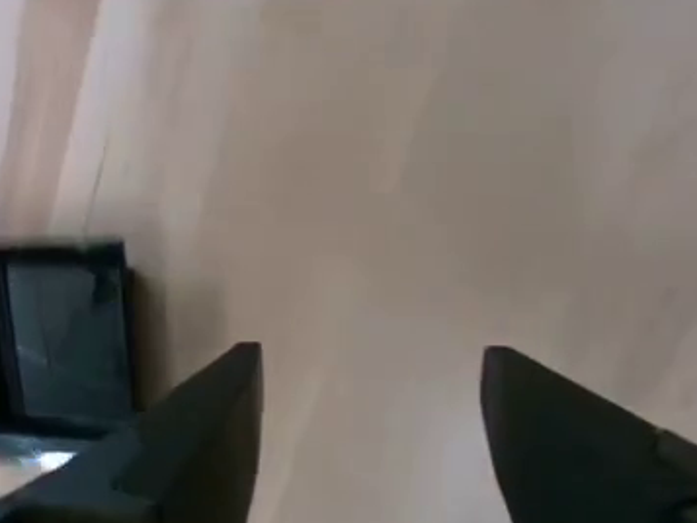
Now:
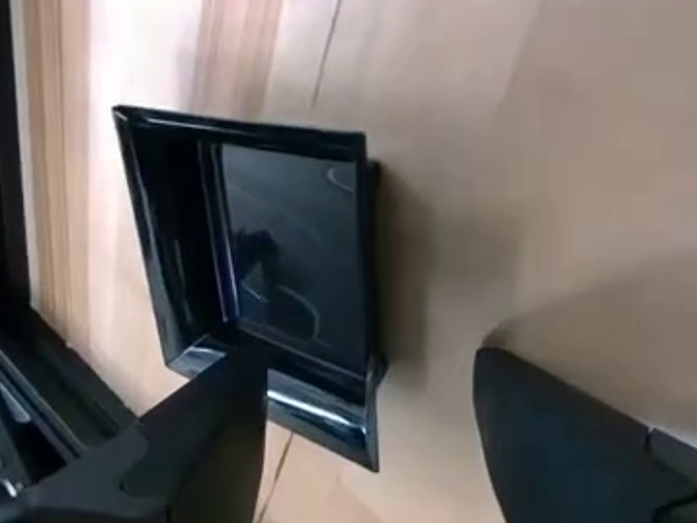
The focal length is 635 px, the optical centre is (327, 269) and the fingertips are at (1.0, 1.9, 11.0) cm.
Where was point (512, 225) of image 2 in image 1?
[216, 295]
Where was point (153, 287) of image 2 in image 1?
out of view
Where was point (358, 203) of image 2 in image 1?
[122, 298]
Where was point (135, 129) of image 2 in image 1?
out of view
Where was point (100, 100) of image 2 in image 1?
out of view
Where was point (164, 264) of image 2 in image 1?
out of view
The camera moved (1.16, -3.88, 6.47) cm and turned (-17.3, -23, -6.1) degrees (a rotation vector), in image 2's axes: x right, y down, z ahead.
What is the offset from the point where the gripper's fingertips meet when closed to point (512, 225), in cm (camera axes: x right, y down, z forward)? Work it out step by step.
Match in image 1: (216, 295)
Lens distortion: small
With the camera's turn undone = (216, 295) rotated by (17.3, 23, 6.1) degrees = (485, 98)
Shift in y = 98 - 225 = -127 px
Pixels from centre = 98 - 269 = -171 px
Depth = (focal length * move down - pixels from centre * move ahead) / shift = (635 * (-3.88) - (-171) * 6.47) / (-127) = (-2463.8 - (-1106.37)) / (-127) = -1357.43 / (-127) = 10.7 cm
Right of the camera = (x - centre x) * depth / focal length = (512 - 327) * 10.7 / 635 = 3.1 cm
Down from the camera = (y - centre y) * depth / focal length = (225 - 269) * 10.7 / 635 = -0.7 cm
From the fingertips = (right, down, depth) - fingertips = (3.1, -0.7, 10.7) - (1.0, 1.9, 11.0) = (2.1, -2.6, -0.3) cm
Between the fingers? no
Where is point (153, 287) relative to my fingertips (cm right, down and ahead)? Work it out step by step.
Match in image 1: out of view, so can't triangulate
Depth by eye ~ 14.7 cm
Right of the camera = (x - centre x) * depth / focal length = (153 - 327) * 14.7 / 635 = -4.0 cm
Down from the camera = (y - centre y) * depth / focal length = (287 - 269) * 14.7 / 635 = 0.4 cm
From the fingertips = (right, down, depth) - fingertips = (-4.0, 0.4, 14.7) - (1.0, 1.9, 11.0) = (-5.0, -1.5, 3.7) cm
Between the fingers? no
